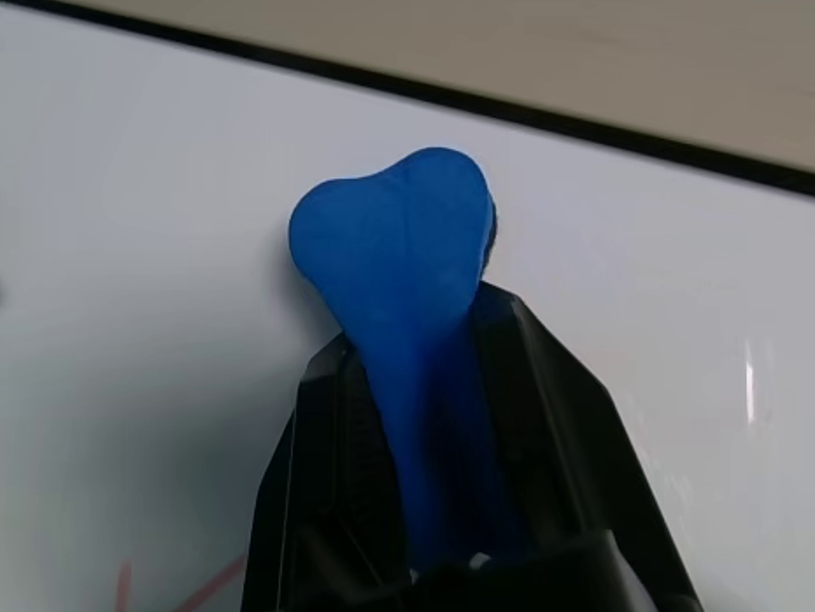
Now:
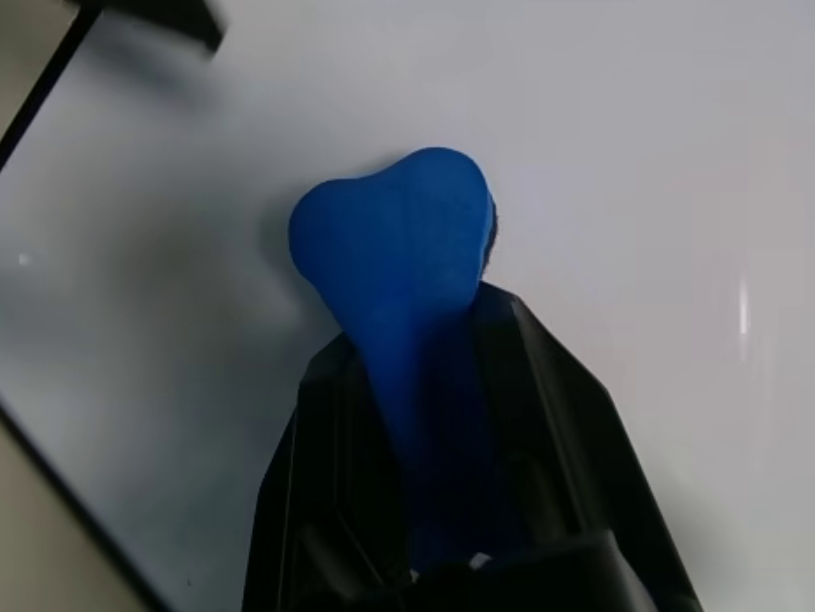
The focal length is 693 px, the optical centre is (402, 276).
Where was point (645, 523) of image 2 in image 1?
on the gripper
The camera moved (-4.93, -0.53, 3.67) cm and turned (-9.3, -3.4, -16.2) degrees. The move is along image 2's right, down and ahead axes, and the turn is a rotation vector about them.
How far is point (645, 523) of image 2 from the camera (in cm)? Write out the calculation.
Match in image 1: it moves with the camera, so can't triangulate
Depth ≈ 7.8 cm
